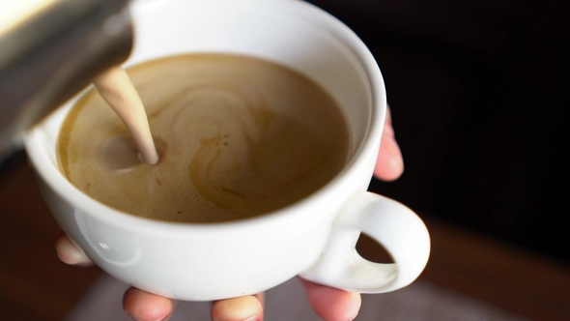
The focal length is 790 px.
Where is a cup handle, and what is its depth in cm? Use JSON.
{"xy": [384, 233], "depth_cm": 21.3}
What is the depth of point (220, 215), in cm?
23.8
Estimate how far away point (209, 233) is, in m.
0.197
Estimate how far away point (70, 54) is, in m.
0.194
